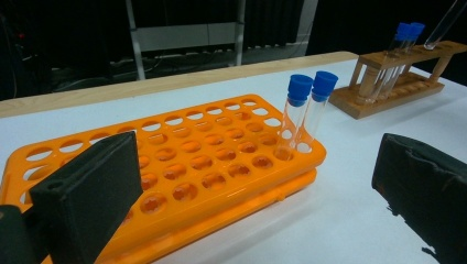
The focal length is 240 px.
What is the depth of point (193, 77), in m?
0.480
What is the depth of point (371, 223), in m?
0.212
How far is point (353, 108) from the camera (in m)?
0.353
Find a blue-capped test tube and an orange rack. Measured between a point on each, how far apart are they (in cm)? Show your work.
Blue-capped test tube: at (301, 83), depth ≈ 16.3 cm
Orange rack: at (215, 176), depth ≈ 18.5 cm
Difference in the image plane ≈ 9.1 cm
Depth difference = 18.5 - 16.3 = 2.2 cm
Total distance = √(difference in the image plane² + depth difference²) = √(9.1² + 2.2²) = 9.4 cm
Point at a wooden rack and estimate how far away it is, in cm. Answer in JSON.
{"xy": [415, 86], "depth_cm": 42.7}
